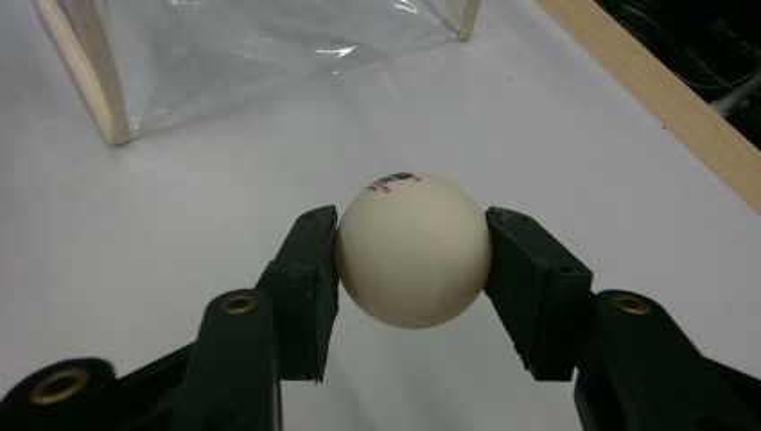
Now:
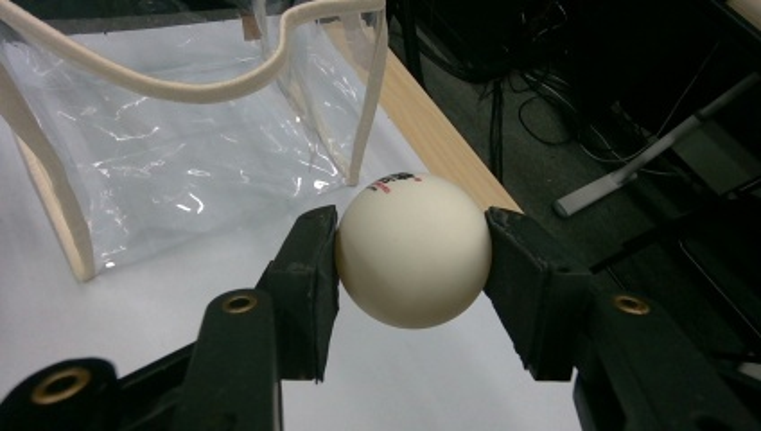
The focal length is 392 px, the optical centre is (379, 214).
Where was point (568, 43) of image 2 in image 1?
out of view
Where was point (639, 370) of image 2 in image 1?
on the gripper
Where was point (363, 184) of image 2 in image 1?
[477, 39]
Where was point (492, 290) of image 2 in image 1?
on the gripper
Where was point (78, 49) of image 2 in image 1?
out of view
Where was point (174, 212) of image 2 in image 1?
[231, 62]
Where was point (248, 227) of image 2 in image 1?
[331, 85]
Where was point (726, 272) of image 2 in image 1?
out of view
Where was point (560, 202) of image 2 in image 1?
hidden
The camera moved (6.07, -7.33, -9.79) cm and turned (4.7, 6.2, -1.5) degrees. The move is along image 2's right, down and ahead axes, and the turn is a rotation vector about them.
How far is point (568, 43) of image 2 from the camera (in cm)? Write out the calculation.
Same point in image 1: out of view, so can't triangulate
Depth: about 170.8 cm
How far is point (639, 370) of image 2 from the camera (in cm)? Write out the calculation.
Same point in image 1: it moves with the camera, so can't triangulate
Depth: about 5.2 cm
